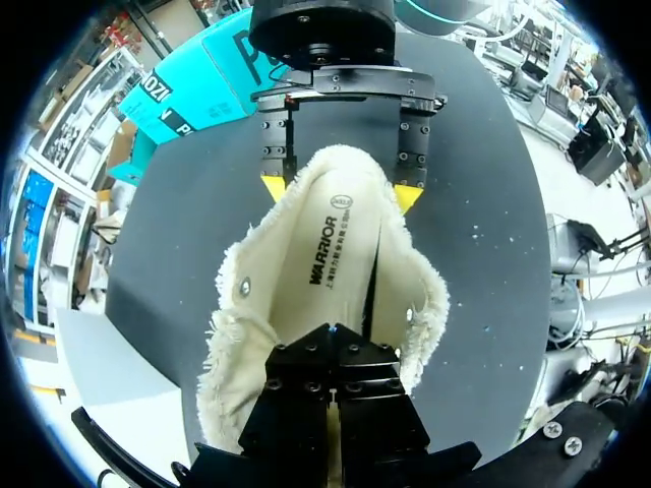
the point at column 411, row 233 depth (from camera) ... 6.8 inches
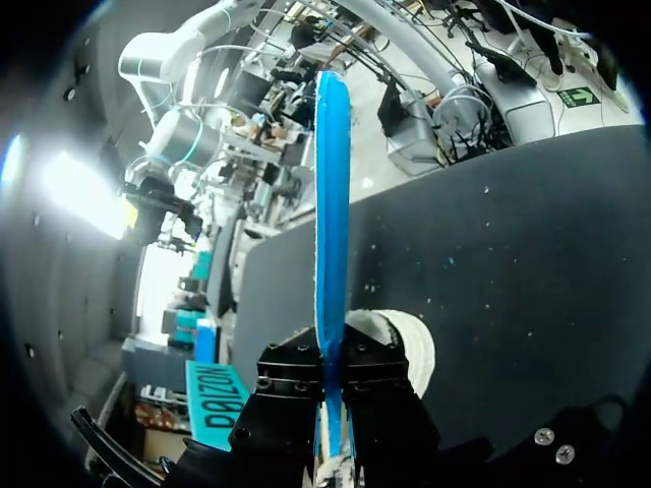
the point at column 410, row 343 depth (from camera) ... 5.1 inches
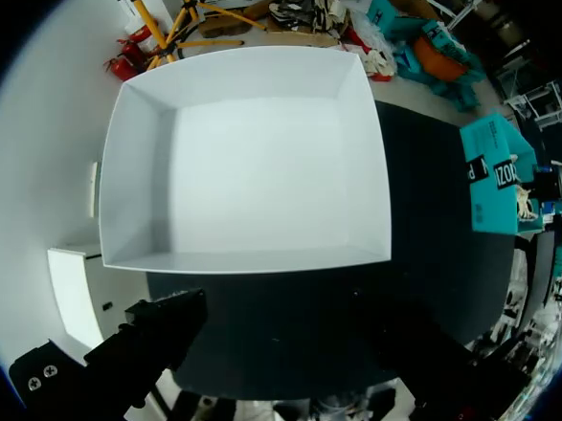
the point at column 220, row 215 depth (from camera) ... 13.5 inches
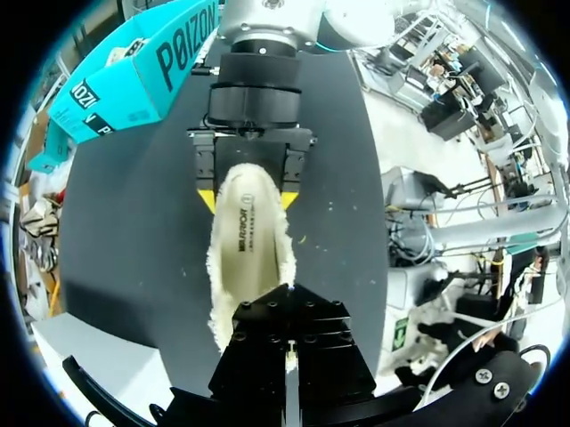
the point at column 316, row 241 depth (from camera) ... 10.6 inches
